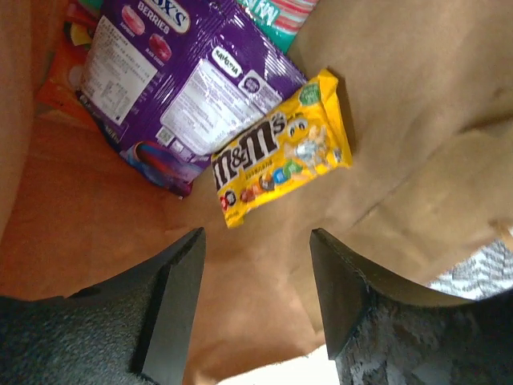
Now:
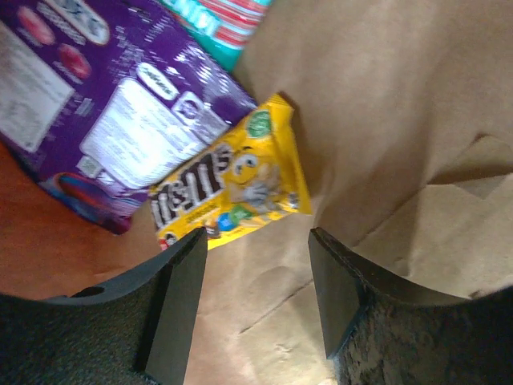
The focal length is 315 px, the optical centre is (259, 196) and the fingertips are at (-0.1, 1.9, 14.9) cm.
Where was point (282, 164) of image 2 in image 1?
[328, 126]
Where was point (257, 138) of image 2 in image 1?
[308, 105]
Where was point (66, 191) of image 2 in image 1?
[142, 159]
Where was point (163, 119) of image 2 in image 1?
[229, 94]
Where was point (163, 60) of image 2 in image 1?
[233, 44]
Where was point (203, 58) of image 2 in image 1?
[264, 42]
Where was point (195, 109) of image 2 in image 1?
[256, 85]
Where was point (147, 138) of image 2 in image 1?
[215, 110]
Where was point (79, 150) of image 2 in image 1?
[159, 122]
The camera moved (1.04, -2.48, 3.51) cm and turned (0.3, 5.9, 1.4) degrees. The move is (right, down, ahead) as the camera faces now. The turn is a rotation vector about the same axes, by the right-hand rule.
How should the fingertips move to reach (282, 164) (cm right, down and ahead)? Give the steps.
In image 1: (328, 126)
Lens distortion: small
With the camera's turn undone = (328, 126) rotated by (-0.3, -5.9, -1.4) degrees = (293, 128)
Parallax in y = 128 - 164 = -36 px
Pixels from centre = 128 - 196 = -68 px
Depth = (focal length * move down - pixels from centre * move ahead) / parallax = (315 * (-2.48) - (-68) * 3.51) / (-36) = (-781.2 - (-238.68)) / (-36) = -542.52 / (-36) = 15.1 cm
Right of the camera = (x - centre x) * depth / focal length = (282 - 259) * 15.1 / 315 = 1.1 cm
Down from the camera = (y - centre y) * depth / focal length = (164 - 196) * 15.1 / 315 = -1.5 cm
From the fingertips = (right, down, depth) - fingertips = (1.1, -1.5, 15.1) - (-0.1, 1.9, 14.9) = (1.2, -3.4, 0.2) cm
Between the fingers? no
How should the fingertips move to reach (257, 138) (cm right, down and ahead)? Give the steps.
In image 1: (308, 105)
Lens distortion: small
With the camera's turn undone = (308, 105) rotated by (-0.3, -5.9, -1.4) degrees = (273, 107)
Parallax in y = 107 - 138 = -31 px
Pixels from centre = 107 - 196 = -89 px
Depth = (focal length * move down - pixels from centre * move ahead) / parallax = (315 * (-2.48) - (-89) * 3.51) / (-31) = (-781.2 - (-312.39)) / (-31) = -468.81 / (-31) = 15.1 cm
Right of the camera = (x - centre x) * depth / focal length = (257 - 259) * 15.1 / 315 = -0.1 cm
Down from the camera = (y - centre y) * depth / focal length = (138 - 196) * 15.1 / 315 = -2.8 cm
From the fingertips = (right, down, depth) - fingertips = (-0.1, -2.8, 15.1) - (-0.1, 1.9, 14.9) = (0.0, -4.7, 0.2) cm
Between the fingers? no
